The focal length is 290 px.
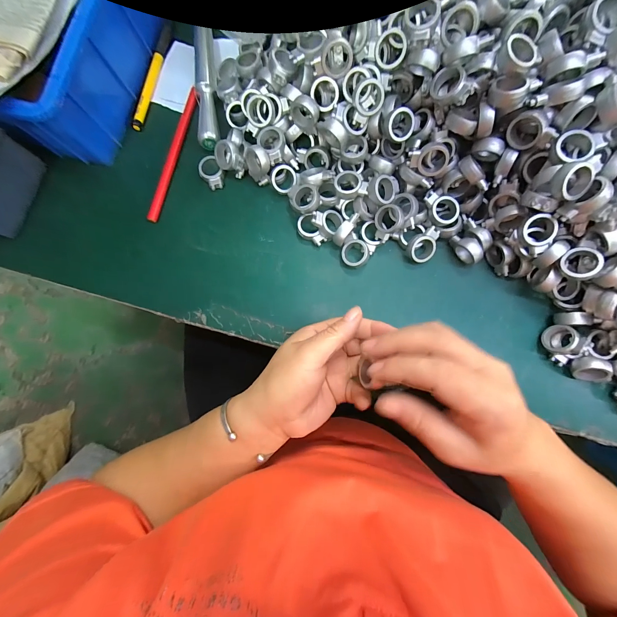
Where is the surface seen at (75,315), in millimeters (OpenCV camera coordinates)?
(-842, 27, 1037)

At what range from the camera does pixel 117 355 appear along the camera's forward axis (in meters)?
1.037

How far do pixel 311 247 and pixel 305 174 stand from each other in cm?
7.1

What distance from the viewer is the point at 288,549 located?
16.4cm

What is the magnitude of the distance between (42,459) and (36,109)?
1.118 m

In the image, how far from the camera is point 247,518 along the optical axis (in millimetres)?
175

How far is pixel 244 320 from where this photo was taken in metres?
0.281

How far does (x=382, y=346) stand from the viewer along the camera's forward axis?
0.191m

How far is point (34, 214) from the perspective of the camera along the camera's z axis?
0.985 ft

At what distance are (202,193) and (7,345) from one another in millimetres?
1306

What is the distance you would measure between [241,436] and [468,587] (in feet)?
0.536

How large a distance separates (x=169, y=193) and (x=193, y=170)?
35mm

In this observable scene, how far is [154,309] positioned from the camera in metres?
0.284

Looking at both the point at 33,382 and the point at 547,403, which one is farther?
the point at 33,382

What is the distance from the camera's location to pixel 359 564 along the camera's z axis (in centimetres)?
16.9

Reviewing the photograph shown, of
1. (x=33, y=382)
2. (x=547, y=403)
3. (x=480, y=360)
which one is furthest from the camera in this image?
(x=33, y=382)

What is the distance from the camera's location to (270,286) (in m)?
0.287

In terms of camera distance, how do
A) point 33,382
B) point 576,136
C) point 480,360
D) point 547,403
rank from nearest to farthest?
point 480,360 < point 576,136 < point 547,403 < point 33,382

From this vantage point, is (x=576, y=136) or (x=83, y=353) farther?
(x=83, y=353)

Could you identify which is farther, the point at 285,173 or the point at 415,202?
the point at 285,173

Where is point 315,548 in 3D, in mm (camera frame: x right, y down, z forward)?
(4, 143, 170)

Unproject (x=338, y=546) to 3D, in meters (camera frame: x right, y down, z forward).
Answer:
(0.018, 0.145, 0.175)

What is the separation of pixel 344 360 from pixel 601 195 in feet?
0.729
